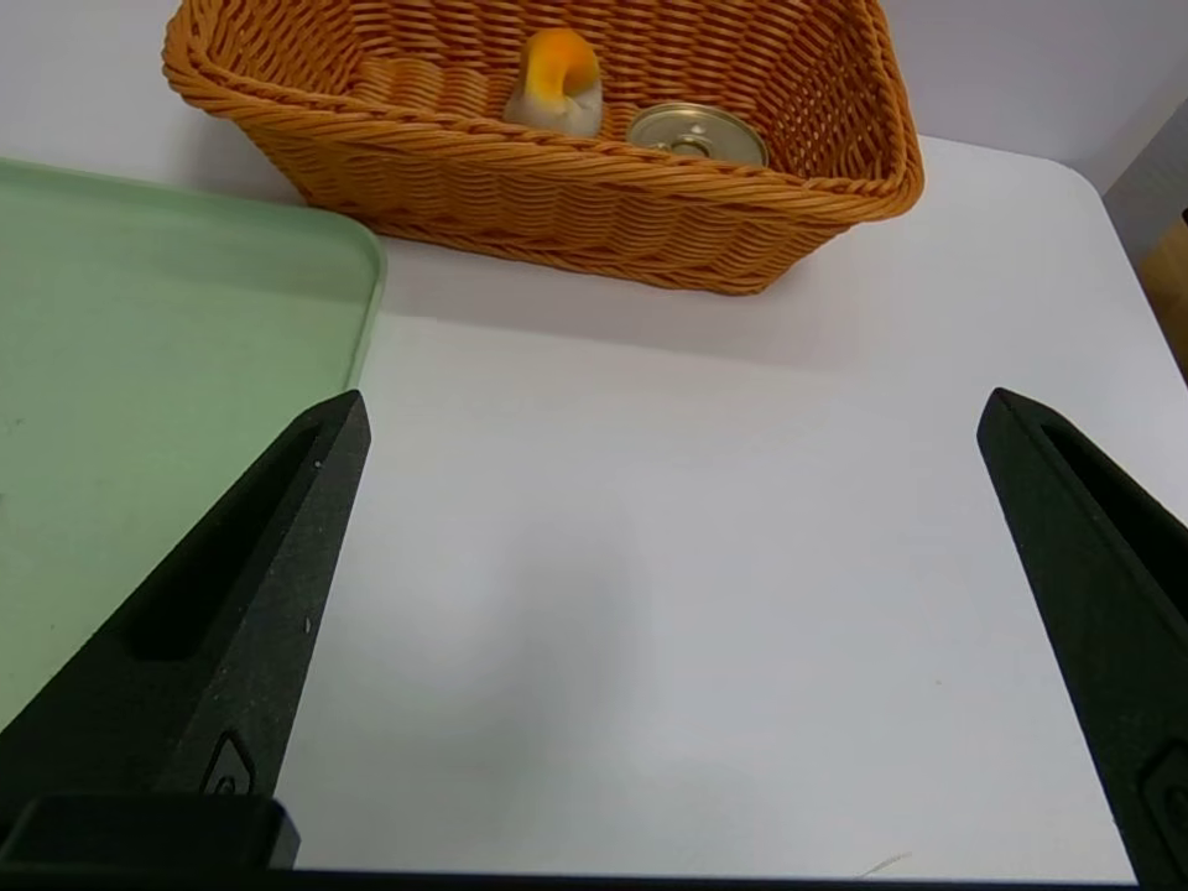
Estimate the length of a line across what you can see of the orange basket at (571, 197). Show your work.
Actual span ≈ 26.8 cm
Opposite edges: (258, 147), (920, 147)
Span in pixels = 920 − 258 = 662 px
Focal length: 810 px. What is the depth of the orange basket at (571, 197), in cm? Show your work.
Distance = focal length × actual span / span in pixels = 810 × 26.8 / 662 = 32.8 cm
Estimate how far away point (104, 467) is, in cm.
28.6
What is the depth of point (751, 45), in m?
0.435
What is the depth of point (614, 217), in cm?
33.6
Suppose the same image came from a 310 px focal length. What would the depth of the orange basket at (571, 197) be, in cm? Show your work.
Distance = focal length × actual span / span in pixels = 310 × 26.8 / 662 = 12.5 cm
